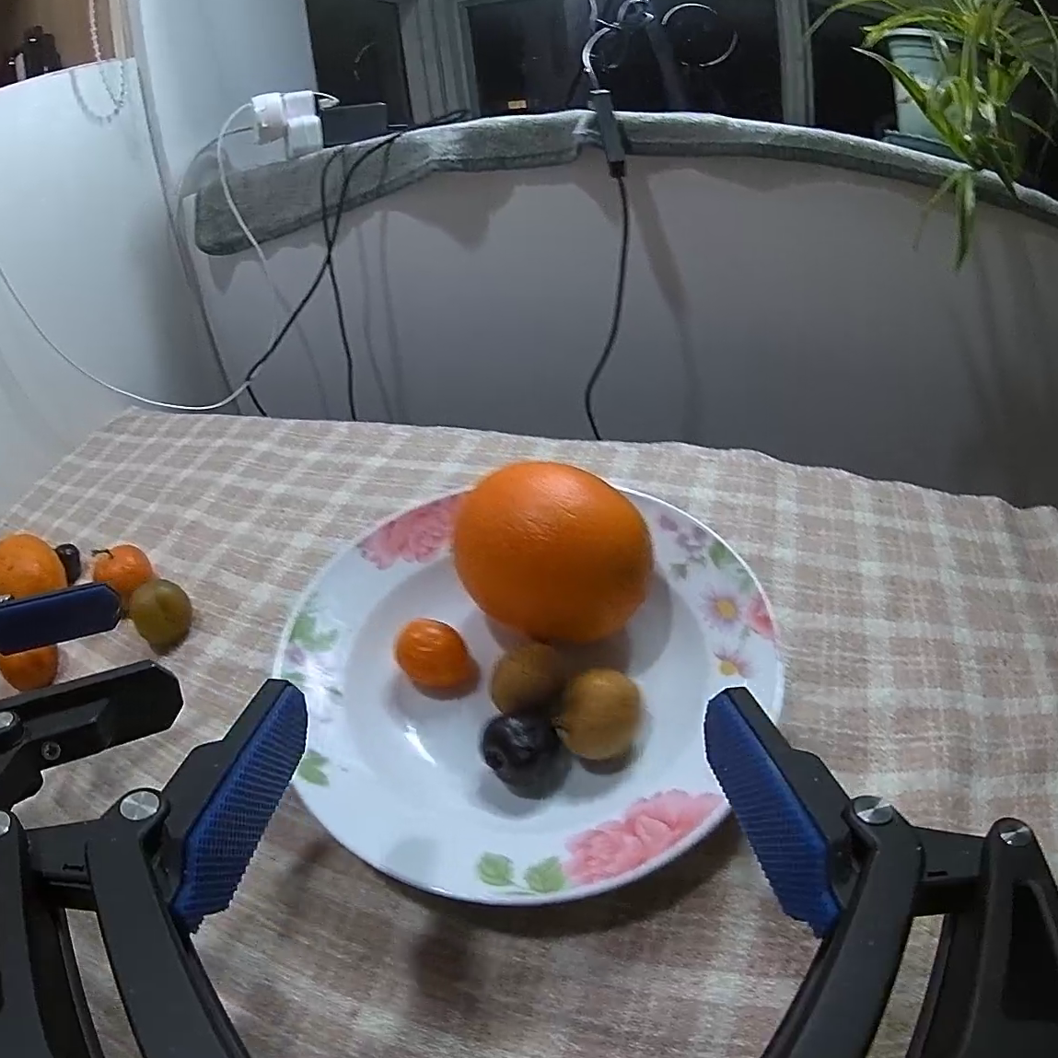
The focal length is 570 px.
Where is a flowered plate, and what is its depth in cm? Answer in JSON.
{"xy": [396, 777], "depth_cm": 17.5}
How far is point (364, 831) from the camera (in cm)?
14.6
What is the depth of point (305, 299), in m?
0.509
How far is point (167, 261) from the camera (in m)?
0.507
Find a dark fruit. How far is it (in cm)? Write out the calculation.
Pixel: (519, 744)
Edge pixels: (482, 750), (562, 750)
Span in pixels = 562 - 482 = 80 px
Real span ≈ 2.5 cm
Depth = focal length * real span / span in pixels = 570 * 2.5 / 80 = 17.8 cm
